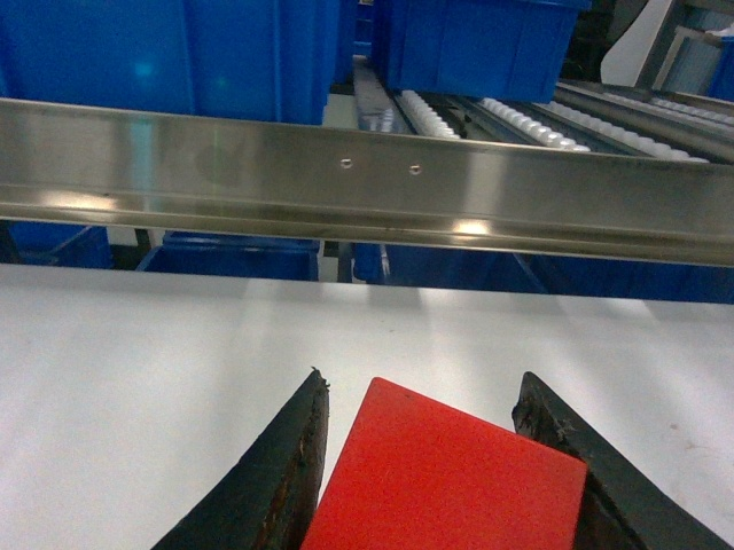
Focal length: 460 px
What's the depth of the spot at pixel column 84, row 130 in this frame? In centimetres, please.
~35.1cm
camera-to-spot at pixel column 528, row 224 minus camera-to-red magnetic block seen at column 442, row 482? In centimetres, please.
~36.1cm
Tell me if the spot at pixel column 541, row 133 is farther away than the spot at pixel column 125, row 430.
Yep
